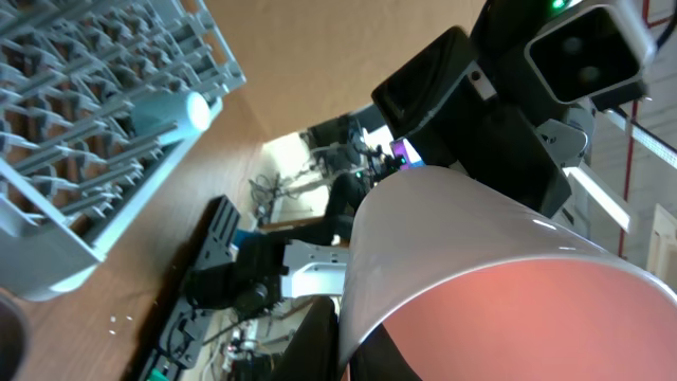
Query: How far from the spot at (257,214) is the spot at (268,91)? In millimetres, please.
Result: My estimate is 1772 millimetres.
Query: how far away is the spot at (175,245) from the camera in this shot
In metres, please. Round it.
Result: The depth is 0.52 metres.
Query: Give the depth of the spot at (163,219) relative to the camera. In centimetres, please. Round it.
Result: Depth: 51 centimetres.
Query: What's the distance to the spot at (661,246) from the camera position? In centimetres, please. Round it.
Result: It's 324 centimetres away.
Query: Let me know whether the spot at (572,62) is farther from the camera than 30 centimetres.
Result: No.
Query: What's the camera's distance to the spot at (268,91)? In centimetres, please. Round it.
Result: The spot at (268,91) sits about 89 centimetres away.
